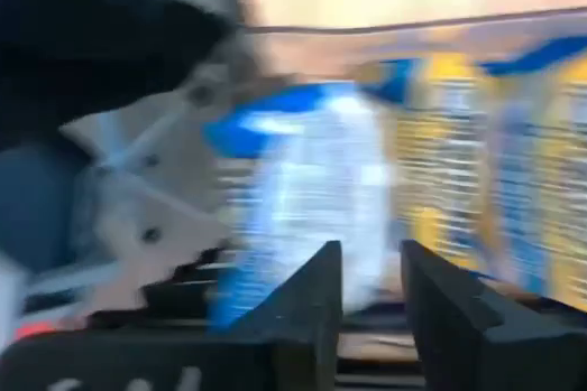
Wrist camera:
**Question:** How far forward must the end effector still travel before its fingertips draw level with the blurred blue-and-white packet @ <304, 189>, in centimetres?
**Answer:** The blurred blue-and-white packet @ <304, 189> lies ahead of the gripper tips, along the gripper axis, by 5.7 cm.

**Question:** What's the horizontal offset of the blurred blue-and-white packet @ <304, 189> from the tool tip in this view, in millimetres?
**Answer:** Measured sideways from the fingers, the position of the blurred blue-and-white packet @ <304, 189> is 27 mm left.

